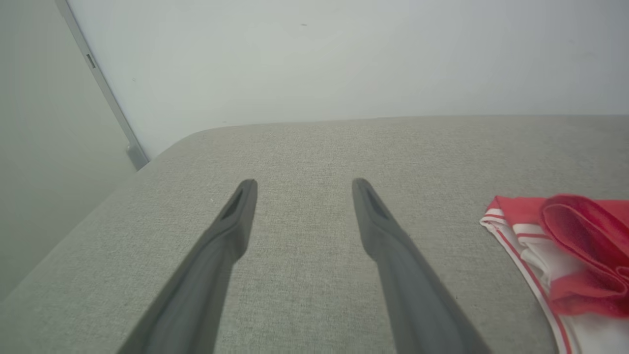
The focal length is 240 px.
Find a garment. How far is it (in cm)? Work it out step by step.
Position in the image: (565, 255)
Edge pixels: (554, 195), (554, 336)
Apparent size = 336 − 195 = 141 px
Actual size ≈ 9.6 cm
Depth = focal length × actual size / apparent size = 240 × 9.6 / 141 = 16.3 cm
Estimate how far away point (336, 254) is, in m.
0.213
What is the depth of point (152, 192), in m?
0.332
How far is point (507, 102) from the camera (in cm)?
59.2
